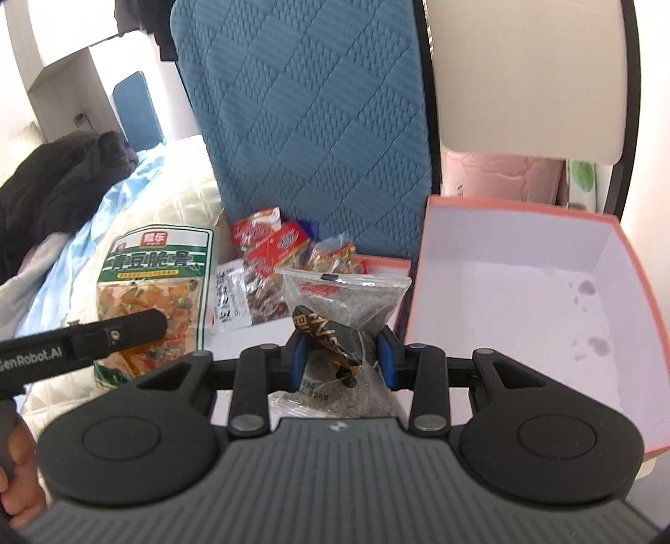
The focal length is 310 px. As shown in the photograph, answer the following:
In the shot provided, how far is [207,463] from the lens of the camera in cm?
4.2

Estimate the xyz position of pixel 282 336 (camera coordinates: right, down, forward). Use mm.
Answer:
(-84, 105, 418)

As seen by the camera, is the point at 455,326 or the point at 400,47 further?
the point at 455,326

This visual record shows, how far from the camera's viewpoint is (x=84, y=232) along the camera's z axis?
499mm

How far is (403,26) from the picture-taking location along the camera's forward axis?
0.278 metres

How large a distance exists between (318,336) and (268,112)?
369 millimetres

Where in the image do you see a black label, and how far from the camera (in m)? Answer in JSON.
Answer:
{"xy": [334, 337], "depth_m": 0.117}

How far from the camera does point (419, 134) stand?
1.150 feet

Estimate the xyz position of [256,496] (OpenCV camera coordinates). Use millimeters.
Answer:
(-13, 37, 37)

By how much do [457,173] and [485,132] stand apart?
0.626m

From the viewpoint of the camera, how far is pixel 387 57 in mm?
307

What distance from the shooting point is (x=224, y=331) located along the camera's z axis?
436 millimetres

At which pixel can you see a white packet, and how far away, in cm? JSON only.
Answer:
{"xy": [228, 301], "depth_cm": 45.8}

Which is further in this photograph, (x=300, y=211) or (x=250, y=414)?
(x=300, y=211)

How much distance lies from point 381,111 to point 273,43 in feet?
0.545

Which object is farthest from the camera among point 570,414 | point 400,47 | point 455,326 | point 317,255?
point 317,255

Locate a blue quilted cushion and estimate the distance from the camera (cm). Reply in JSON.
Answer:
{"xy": [310, 117], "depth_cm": 37.8}

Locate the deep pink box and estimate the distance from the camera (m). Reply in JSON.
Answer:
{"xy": [524, 293], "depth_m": 0.378}

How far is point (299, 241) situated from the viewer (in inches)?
18.97

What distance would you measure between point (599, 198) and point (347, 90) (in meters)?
0.794

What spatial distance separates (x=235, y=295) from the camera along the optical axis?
1.511ft
